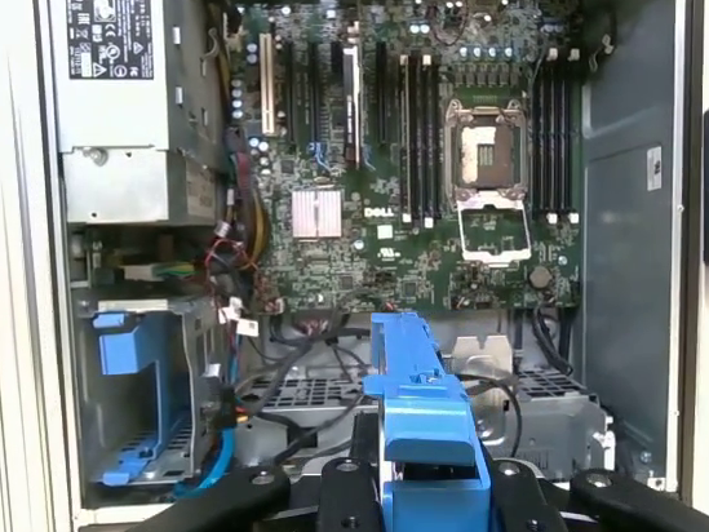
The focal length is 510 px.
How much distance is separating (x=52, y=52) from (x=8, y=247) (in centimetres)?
25.4

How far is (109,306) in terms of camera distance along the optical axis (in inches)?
12.95

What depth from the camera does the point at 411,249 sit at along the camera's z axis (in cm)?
46.9

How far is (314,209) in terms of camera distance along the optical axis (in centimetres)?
45.7

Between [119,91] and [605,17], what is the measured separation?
38.5 centimetres

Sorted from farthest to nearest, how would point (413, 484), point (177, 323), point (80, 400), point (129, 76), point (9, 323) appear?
point (9, 323) → point (177, 323) → point (80, 400) → point (129, 76) → point (413, 484)

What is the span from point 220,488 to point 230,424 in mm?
189

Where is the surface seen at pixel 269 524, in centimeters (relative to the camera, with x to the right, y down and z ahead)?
(-1.6, 4.9, 9.5)

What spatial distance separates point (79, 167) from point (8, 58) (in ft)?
0.840

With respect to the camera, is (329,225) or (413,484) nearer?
(413,484)

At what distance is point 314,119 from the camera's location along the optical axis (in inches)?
17.75

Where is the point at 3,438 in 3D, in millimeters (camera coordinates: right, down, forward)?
(-340, 167, 496)

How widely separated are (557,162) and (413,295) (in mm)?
183

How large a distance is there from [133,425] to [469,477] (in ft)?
1.238

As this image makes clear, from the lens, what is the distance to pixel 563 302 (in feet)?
1.568

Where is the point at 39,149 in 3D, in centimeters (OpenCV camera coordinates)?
(-19.0, -7.1, 31.2)

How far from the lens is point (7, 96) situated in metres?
0.479

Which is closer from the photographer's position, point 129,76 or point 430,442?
point 430,442

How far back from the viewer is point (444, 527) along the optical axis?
3.70 inches

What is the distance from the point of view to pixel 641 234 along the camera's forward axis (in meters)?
0.368

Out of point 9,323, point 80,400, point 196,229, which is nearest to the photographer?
point 80,400

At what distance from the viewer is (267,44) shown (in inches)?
17.41
